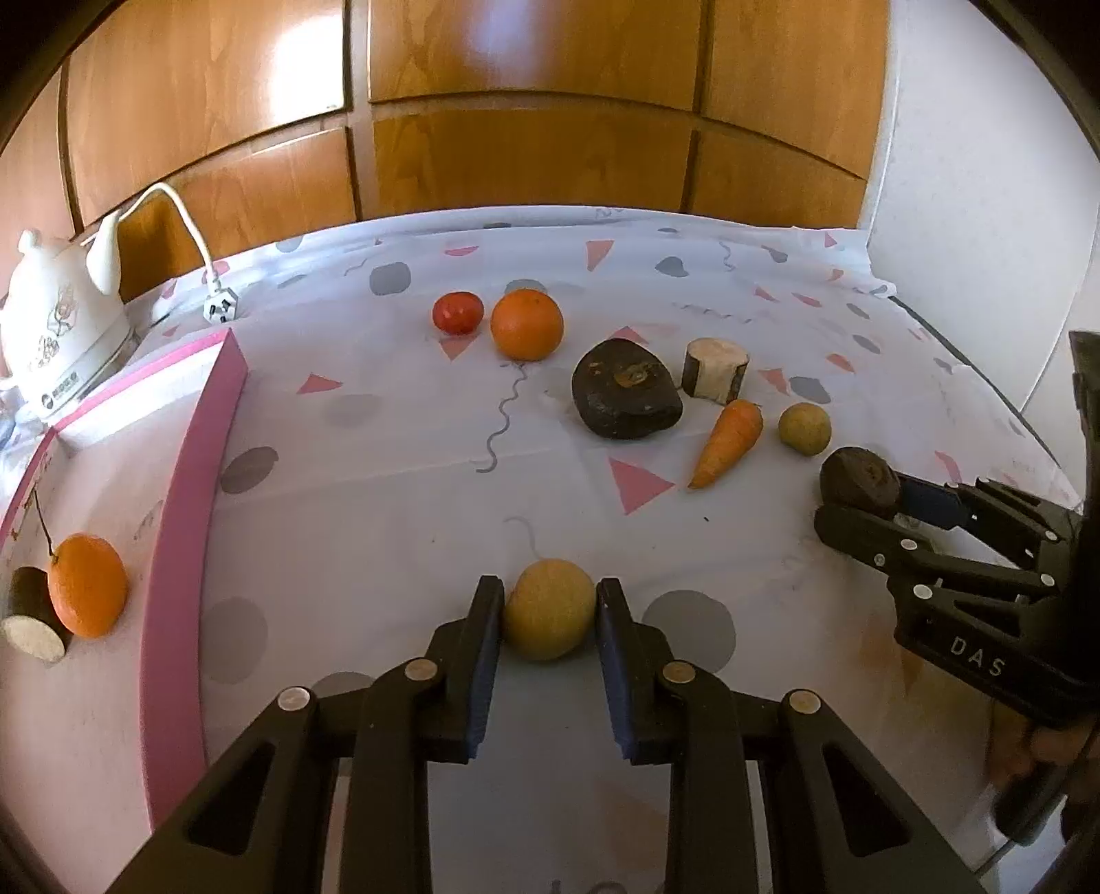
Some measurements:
Which way, closer to the camera or farther from it, must the small red fruit near <457, 313> be carried to arrive at the round yellow fruit near <548, 610>?
Answer:
closer
The round yellow fruit near <548, 610> wider than 1 cm?
Answer:
yep
To be at the pink-rimmed tray near <185, 481>, must the small red fruit near <457, 313> go farther from the camera or closer to it?
Answer:
closer
In camera depth, does carrying the round yellow fruit near <548, 610> to the carrot near <728, 441> take it farther from the lens or closer to the lens?
Answer:
farther
